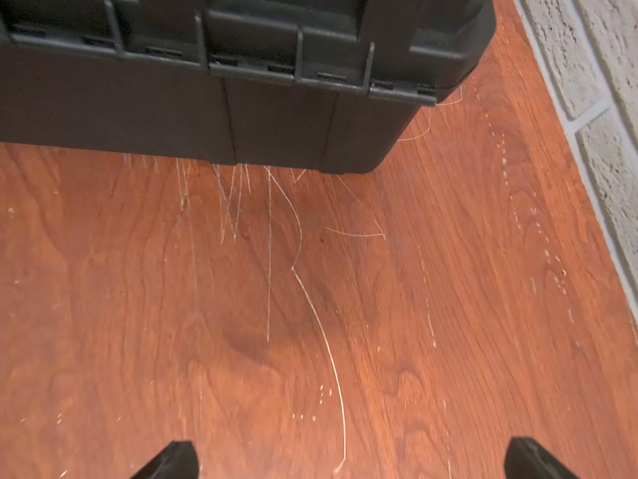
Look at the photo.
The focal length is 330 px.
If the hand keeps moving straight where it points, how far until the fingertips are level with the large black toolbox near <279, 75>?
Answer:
about 0.082 m
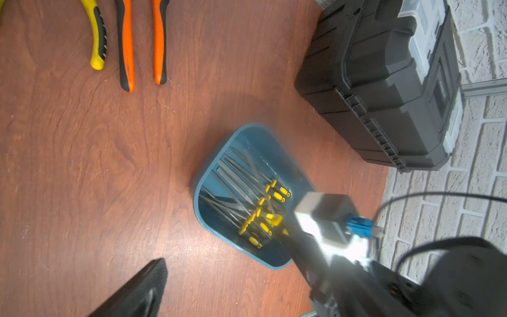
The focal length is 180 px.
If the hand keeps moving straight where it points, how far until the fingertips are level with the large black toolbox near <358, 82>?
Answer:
about 0.244 m
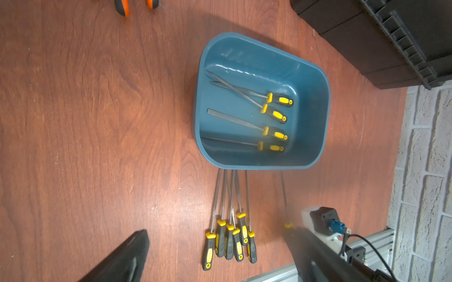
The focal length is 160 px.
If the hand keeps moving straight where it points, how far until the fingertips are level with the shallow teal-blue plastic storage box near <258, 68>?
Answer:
about 0.242 m
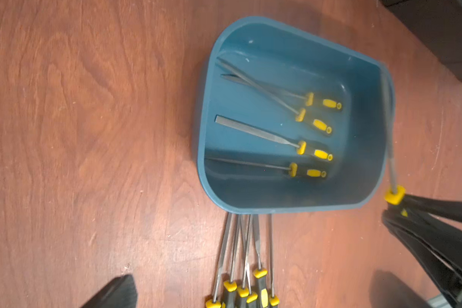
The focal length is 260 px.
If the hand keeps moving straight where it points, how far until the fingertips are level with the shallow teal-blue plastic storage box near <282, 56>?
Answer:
about 0.247 m
